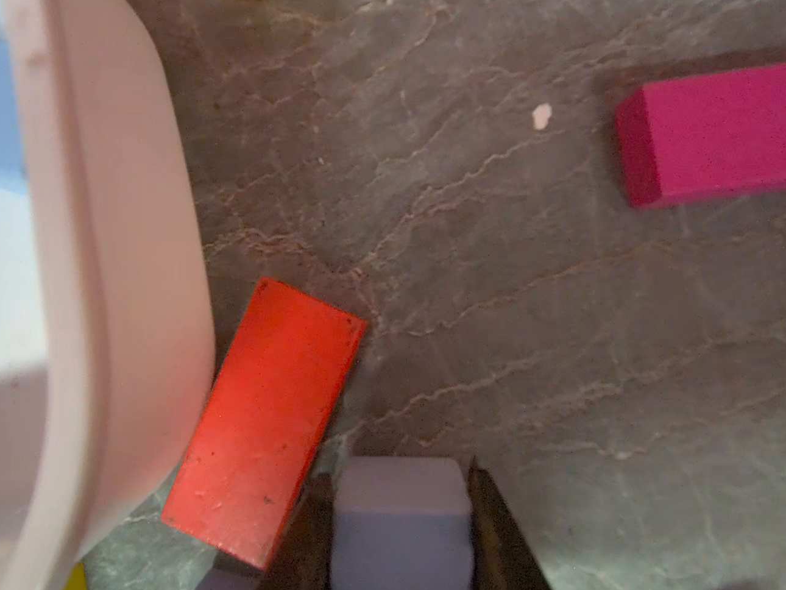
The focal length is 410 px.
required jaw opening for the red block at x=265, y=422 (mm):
29
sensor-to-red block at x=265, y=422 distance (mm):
100
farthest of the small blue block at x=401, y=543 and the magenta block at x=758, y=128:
magenta block
